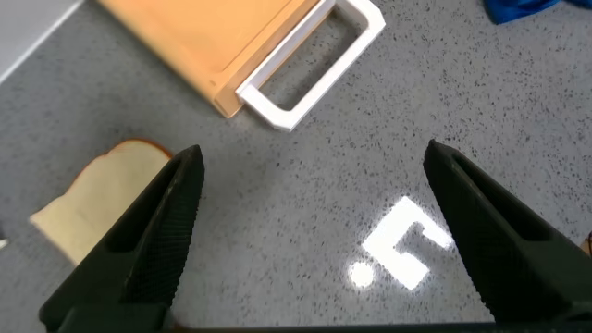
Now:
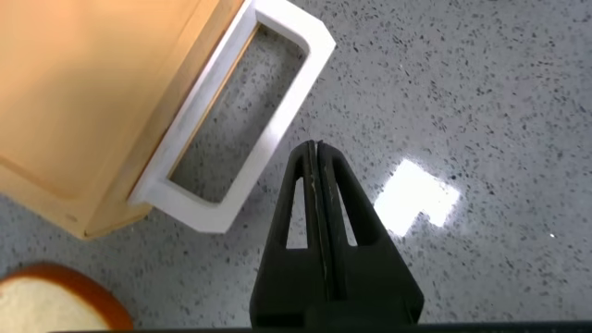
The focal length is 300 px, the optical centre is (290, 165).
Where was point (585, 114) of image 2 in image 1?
[549, 114]
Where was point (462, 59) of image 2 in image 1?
[467, 59]
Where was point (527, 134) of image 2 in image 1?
[506, 120]
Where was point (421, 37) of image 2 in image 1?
[441, 39]
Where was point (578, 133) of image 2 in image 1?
[542, 126]
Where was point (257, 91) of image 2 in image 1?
[322, 52]
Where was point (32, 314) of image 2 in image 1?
[140, 167]
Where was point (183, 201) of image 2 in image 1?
[267, 103]
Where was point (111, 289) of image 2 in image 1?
hidden
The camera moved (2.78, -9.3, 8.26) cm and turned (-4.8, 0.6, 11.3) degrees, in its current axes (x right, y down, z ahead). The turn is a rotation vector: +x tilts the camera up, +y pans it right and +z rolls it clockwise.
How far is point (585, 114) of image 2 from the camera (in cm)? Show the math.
Same point in image 1: (549, 114)
Lens distortion: small
With the camera's turn undone = (549, 114) rotated by (4.8, -0.6, -11.3) degrees = (532, 38)
Shift in y = 38 - 114 = -76 px
Pixels from centre = 38 - 165 = -127 px
Depth = (focal length * move down - pixels from centre * move ahead) / shift = (300 * (-9.3) - (-127) * 8.26) / (-76) = (-2790 - (-1049.02)) / (-76) = -1740.98 / (-76) = 22.9 cm
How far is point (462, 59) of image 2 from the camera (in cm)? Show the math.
Same point in image 1: (467, 59)
Lens distortion: small
With the camera's turn undone = (467, 59) rotated by (4.8, -0.6, -11.3) degrees = (442, -3)
Shift in y = -3 - 59 = -62 px
Pixels from centre = -3 - 165 = -168 px
Depth = (focal length * move down - pixels from centre * move ahead) / shift = (300 * (-9.3) - (-168) * 8.26) / (-62) = (-2790 - (-1387.68)) / (-62) = -1402.32 / (-62) = 22.6 cm
